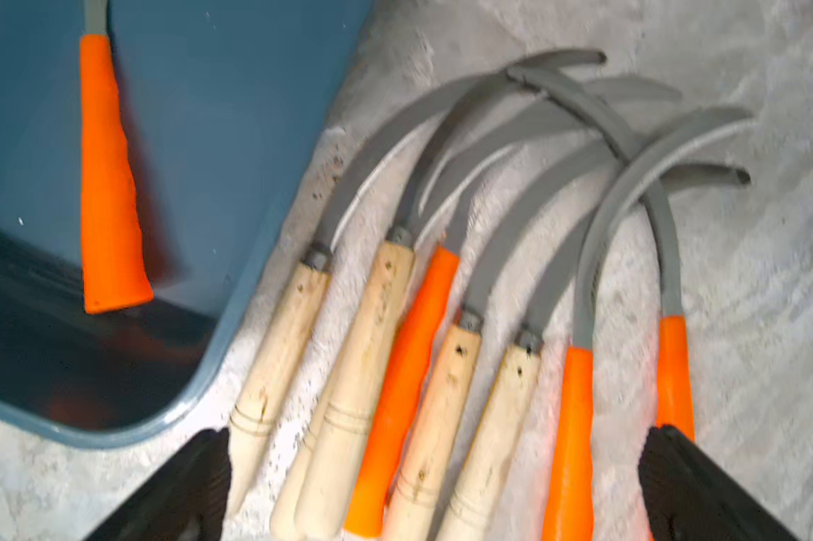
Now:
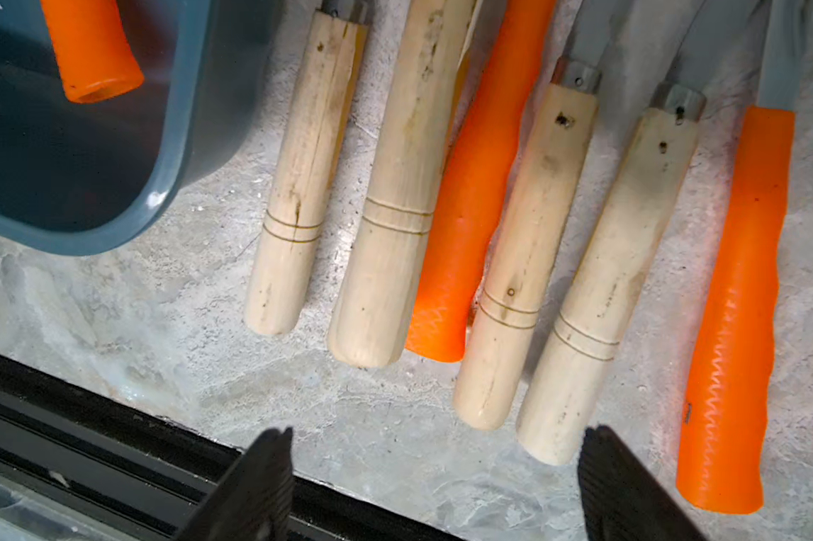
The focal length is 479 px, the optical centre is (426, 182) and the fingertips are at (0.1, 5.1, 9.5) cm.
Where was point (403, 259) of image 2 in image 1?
[352, 452]
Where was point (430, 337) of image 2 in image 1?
[357, 515]
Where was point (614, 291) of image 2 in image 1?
[490, 474]
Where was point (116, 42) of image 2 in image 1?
[137, 270]
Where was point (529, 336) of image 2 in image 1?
[432, 512]
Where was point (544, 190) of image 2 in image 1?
[446, 398]
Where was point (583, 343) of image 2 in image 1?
[470, 516]
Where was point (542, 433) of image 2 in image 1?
out of view
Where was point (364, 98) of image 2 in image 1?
[321, 320]
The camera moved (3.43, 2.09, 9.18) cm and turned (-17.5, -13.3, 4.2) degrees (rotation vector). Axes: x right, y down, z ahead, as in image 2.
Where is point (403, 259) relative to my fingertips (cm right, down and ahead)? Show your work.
In image 1: (352, 452)
Lens distortion: small
With the camera's turn undone = (352, 452) rotated by (17.5, 13.3, -4.2) degrees = (479, 282)
Parallax in x = 479 - 403 = 76 px
Pixels from centre = 479 - 426 = 53 px
Depth = (focal length * move right - pixels from centre * move ahead) / parallax = (479 * 3.43 - 53 * 9.18) / 76 = (1642.97 - 486.54) / 76 = 1156.43 / 76 = 15.2 cm
Right of the camera: about -0.7 cm
Down from the camera: about 2.2 cm
From the fingertips = (right, down, depth) - fingertips = (-0.7, 2.2, 15.2) - (0.1, 5.1, 9.5) = (-0.8, -2.9, 5.7) cm
Would closing now pinch that exact spot? no
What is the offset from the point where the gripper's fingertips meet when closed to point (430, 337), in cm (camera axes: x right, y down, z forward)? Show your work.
In image 1: (357, 515)
Lens distortion: small
With the camera's turn undone = (357, 515) rotated by (17.5, 13.3, -4.2) degrees = (488, 331)
Parallax in x = 488 - 430 = 58 px
Pixels from centre = 488 - 426 = 62 px
Depth = (focal length * move right - pixels from centre * move ahead) / parallax = (479 * 3.43 - 62 * 9.18) / 58 = (1642.97 - 569.16) / 58 = 1073.81 / 58 = 18.5 cm
Right of the camera: about 0.2 cm
Down from the camera: about 5.5 cm
From the fingertips = (right, down, depth) - fingertips = (0.2, 5.5, 18.5) - (0.1, 5.1, 9.5) = (0.1, 0.4, 9.0) cm
Would closing now pinch that exact spot? no
